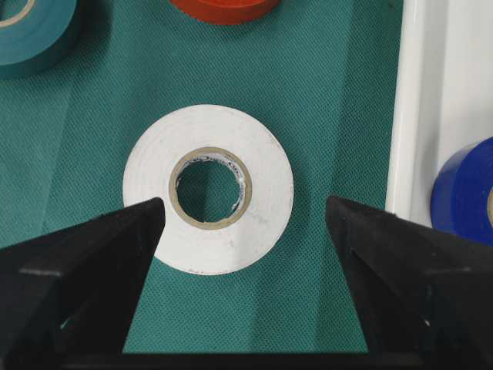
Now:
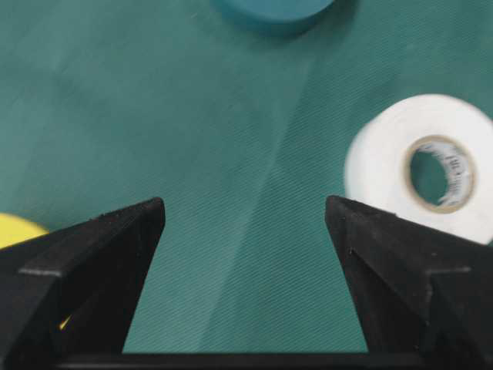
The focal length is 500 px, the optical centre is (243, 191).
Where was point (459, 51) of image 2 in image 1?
[227, 46]
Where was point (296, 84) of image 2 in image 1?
[55, 123]
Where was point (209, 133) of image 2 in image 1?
out of view
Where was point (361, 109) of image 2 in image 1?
[132, 133]
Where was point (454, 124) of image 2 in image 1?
[218, 132]
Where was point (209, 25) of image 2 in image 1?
out of view
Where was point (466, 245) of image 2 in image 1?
on the gripper
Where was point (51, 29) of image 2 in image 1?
out of view
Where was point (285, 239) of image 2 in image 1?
hidden
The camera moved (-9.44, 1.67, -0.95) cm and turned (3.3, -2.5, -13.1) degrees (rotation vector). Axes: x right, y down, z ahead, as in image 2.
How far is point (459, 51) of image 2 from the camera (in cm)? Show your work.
Same point in image 1: (227, 46)
Lens distortion: small
Corrected for the turn = (227, 46) rotated by (-3.3, 2.5, 13.1) degrees = (278, 79)
Disparity in x = 278 − 459 = -181 px
Pixels from centre = 278 − 243 = 35 px
Depth = (focal length × move right − pixels from centre × move ahead) / disparity = (500 × (-9.44) − 35 × (-0.95)) / (-181) = (-4720 − (-33.25)) / (-181) = -4686.75 / (-181) = 25.9 cm
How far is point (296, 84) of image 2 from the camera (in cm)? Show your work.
Same point in image 1: (55, 123)
Lens distortion: small
Corrected for the turn = (55, 123) rotated by (-3.3, 2.5, 13.1) degrees = (97, 115)
Disparity in x = 97 − 296 = -199 px
Pixels from centre = 97 − 243 = -146 px
Depth = (focal length × move right − pixels from centre × move ahead) / disparity = (500 × (-9.44) − (-146) × (-0.95)) / (-199) = (-4720 − 138.7) / (-199) = -4858.7 / (-199) = 24.4 cm
